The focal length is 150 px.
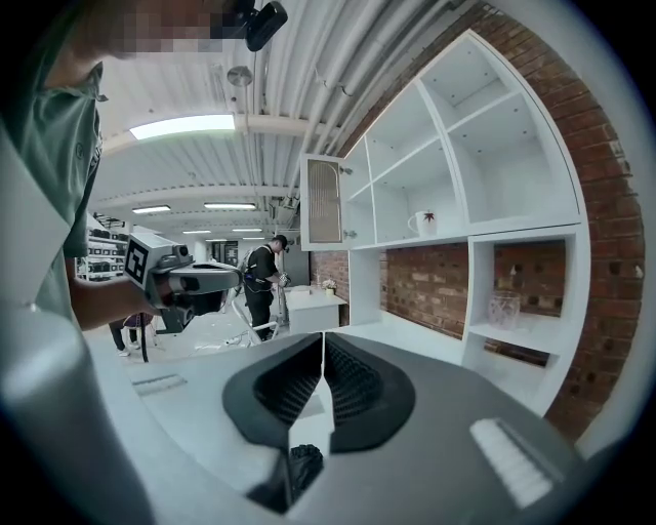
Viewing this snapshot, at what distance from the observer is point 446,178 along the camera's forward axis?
56.2 cm

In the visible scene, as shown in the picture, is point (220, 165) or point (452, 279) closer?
point (452, 279)

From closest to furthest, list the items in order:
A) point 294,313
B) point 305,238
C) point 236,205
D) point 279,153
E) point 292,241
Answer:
1. point 305,238
2. point 294,313
3. point 279,153
4. point 236,205
5. point 292,241

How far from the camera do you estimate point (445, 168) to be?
0.53 m

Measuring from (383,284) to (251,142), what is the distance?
2.47 m

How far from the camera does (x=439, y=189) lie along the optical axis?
0.61m

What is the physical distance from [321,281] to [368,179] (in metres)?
1.80

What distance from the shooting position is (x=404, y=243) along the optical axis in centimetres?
58.1

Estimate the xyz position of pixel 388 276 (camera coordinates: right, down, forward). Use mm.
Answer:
(459, 132, 1075)

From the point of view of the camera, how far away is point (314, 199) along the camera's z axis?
0.94 meters

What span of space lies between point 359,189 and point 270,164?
7.488ft

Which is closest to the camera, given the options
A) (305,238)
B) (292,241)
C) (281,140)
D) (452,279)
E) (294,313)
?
(452,279)

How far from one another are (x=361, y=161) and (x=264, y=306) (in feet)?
6.65

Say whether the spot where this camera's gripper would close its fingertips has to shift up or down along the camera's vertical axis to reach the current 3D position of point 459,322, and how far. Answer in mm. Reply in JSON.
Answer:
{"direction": "down", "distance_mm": 256}

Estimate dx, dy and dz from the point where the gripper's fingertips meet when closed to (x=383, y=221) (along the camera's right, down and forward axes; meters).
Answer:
(0.299, -0.234, 0.635)

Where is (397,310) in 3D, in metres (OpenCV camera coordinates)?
(0.496, 0.362, 0.993)

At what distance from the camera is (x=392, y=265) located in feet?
3.42

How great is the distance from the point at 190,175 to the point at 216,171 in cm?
62.3

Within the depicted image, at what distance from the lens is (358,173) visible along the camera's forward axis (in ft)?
3.34

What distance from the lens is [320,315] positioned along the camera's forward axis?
1.55 metres

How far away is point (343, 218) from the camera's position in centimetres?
98.4

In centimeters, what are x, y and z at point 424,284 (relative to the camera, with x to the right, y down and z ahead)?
(56.3, 15.0, 78.9)

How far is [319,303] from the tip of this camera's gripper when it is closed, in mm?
1619

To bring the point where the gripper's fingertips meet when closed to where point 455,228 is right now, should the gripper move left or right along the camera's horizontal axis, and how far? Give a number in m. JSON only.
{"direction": "right", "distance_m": 0.573}

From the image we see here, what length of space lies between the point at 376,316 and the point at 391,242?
2.107 ft

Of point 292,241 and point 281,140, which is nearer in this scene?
point 281,140

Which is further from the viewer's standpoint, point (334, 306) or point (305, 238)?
point (334, 306)
